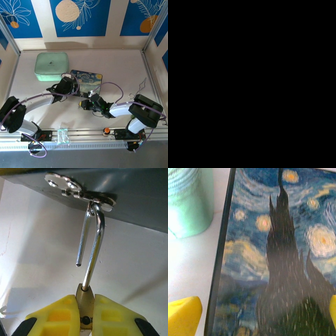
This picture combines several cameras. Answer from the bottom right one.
- fingertip-to-mint-green case seen at 178,199 displacement: 8.1 cm left, 6.0 cm up, 6.7 cm forward.
